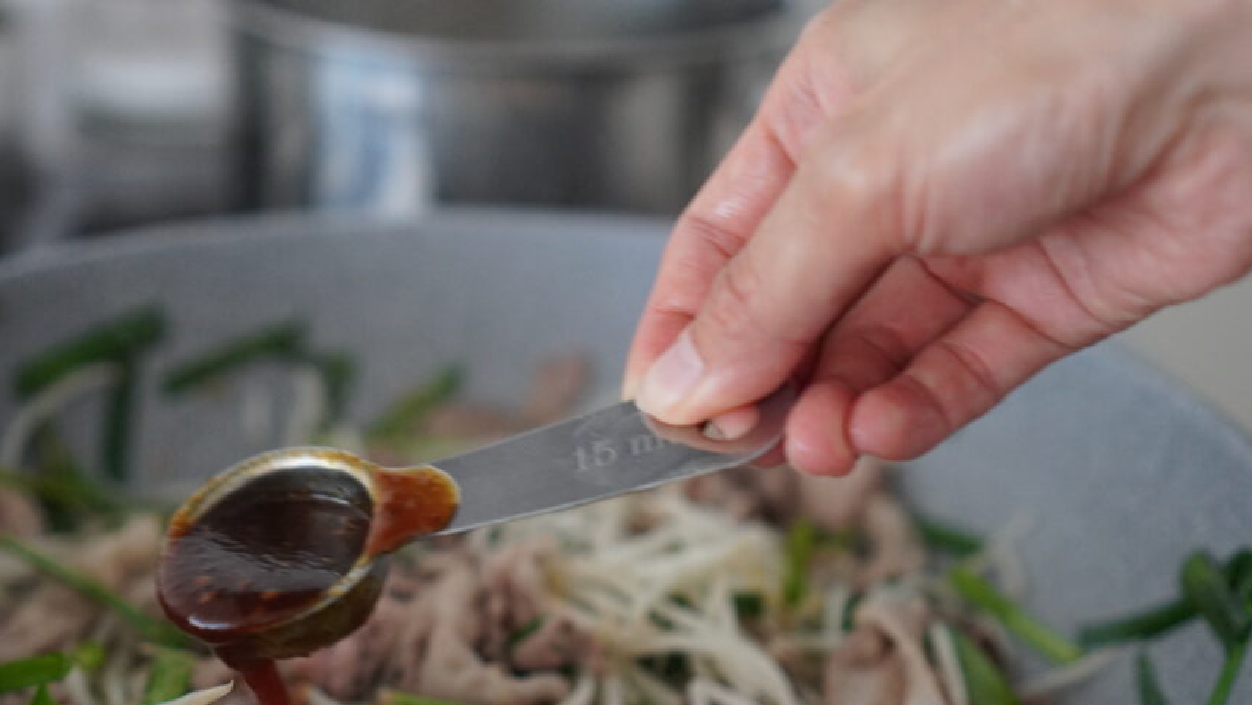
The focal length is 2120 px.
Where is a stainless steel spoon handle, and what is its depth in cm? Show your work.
Pixel: (596, 462)
Endpoints: (461, 490), (782, 424)
Size in the image = sqrt((782 - 461)^2 + (490 - 424)^2) = 328 px
True size ≈ 6.4 cm
Distance = focal length * true size / size in the image = 2120 * 6.4 / 328 = 41.4 cm
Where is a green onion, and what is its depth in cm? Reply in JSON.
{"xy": [30, 482], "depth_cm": 51.8}
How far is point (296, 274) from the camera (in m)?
0.55
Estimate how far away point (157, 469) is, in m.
0.55
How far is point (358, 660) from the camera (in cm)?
44.6
